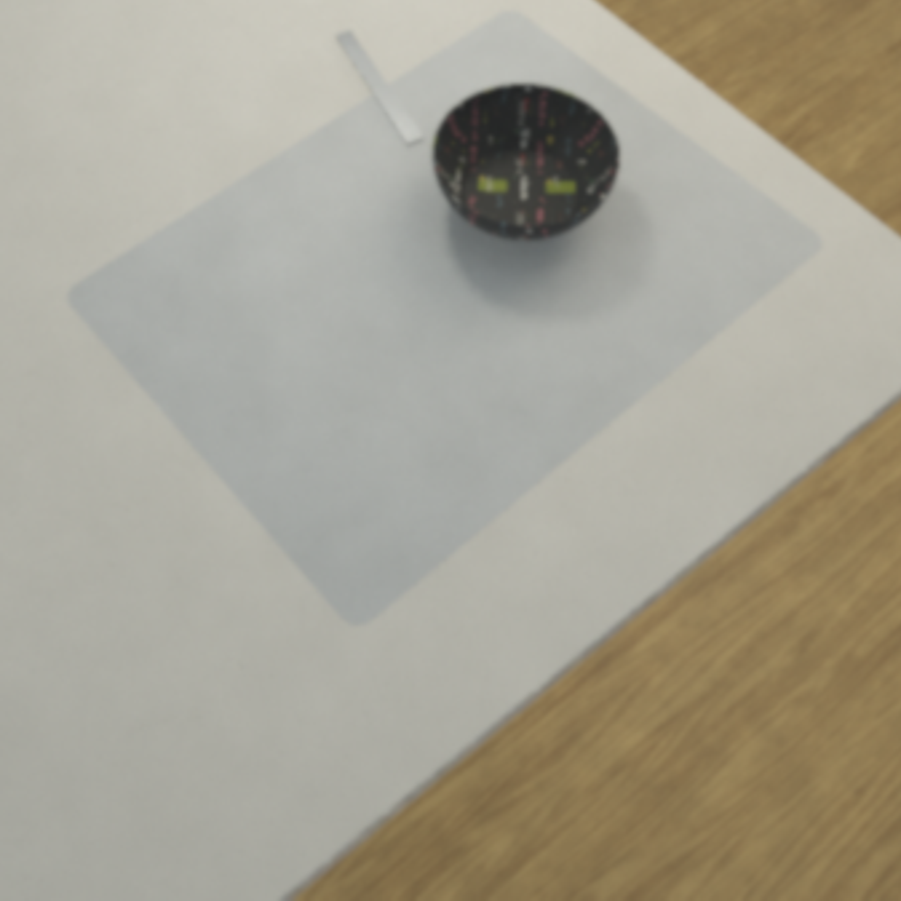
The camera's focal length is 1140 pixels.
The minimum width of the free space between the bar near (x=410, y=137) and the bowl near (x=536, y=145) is 4.7 centimeters.
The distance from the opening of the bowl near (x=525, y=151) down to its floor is 5.4 centimeters.
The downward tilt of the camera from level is 63°.
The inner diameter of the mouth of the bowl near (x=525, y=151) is 16.0 centimeters.
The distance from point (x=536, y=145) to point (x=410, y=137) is 11.8 centimeters.
